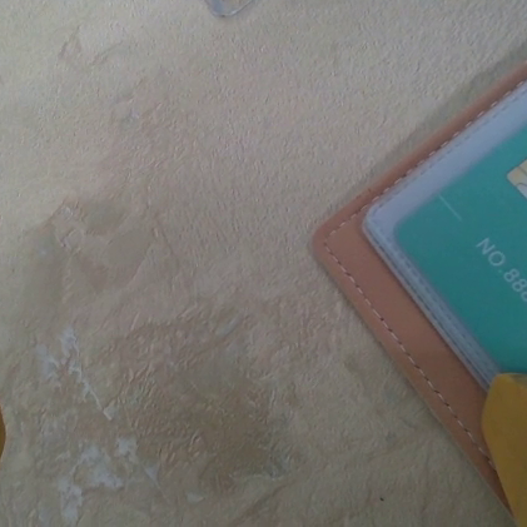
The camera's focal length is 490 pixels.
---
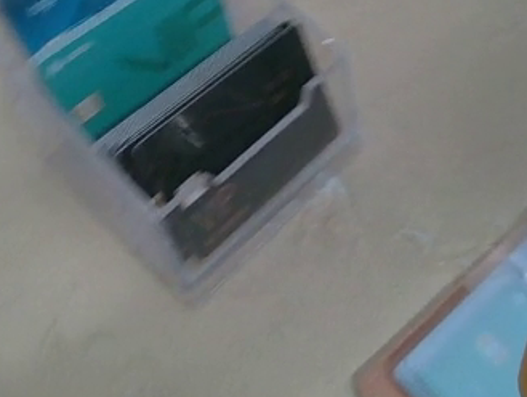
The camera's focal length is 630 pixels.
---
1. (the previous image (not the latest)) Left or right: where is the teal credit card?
right
